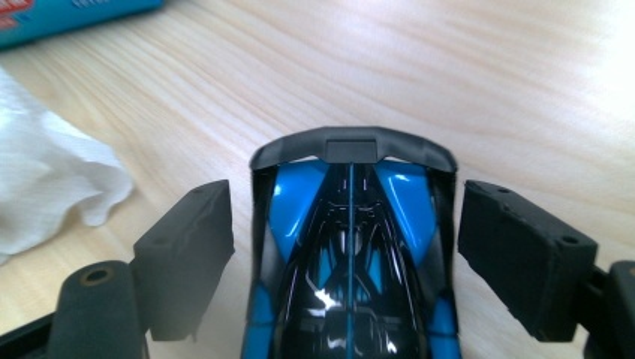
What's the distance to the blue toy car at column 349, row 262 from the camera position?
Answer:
8.2 cm
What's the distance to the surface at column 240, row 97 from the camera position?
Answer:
16.9 cm
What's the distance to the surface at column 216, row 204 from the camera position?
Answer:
8.2 cm
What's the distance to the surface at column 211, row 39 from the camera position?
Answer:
19.1 cm
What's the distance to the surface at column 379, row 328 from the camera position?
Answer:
7.7 cm
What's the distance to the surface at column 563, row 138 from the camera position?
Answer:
14.1 cm
